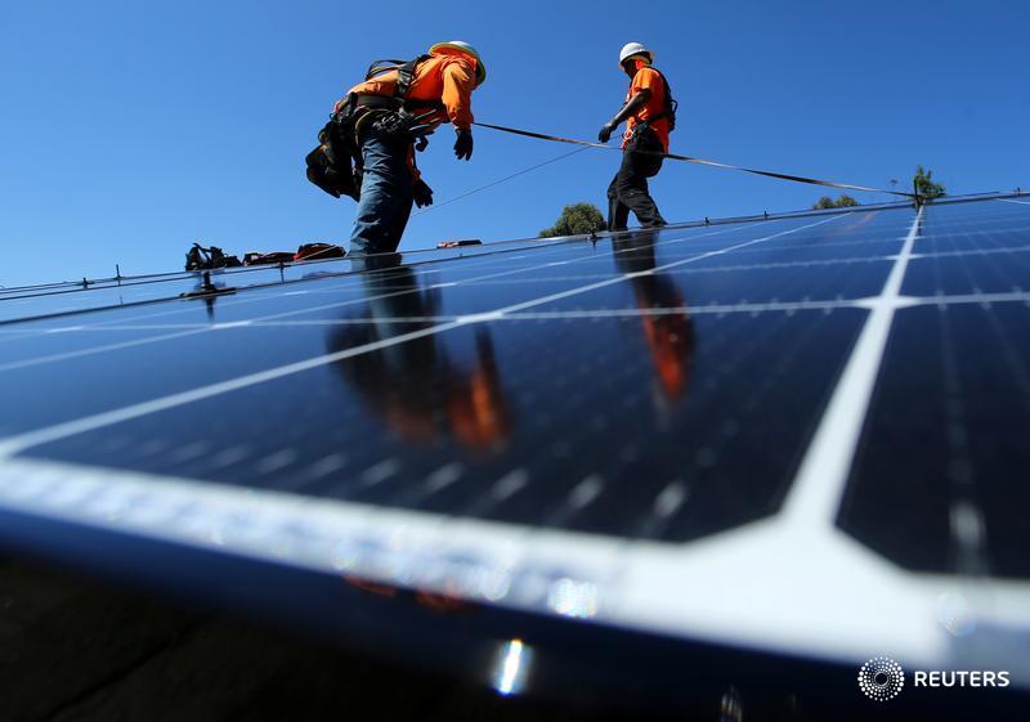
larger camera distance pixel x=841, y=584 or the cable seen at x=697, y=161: The cable seen at x=697, y=161
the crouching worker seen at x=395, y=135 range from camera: 4.89 meters
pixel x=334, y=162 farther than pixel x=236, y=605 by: 4.28 meters
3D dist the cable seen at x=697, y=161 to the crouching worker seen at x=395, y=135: 2.02 meters
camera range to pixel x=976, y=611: 1.06 meters
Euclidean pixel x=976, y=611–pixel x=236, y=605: 1.06 meters
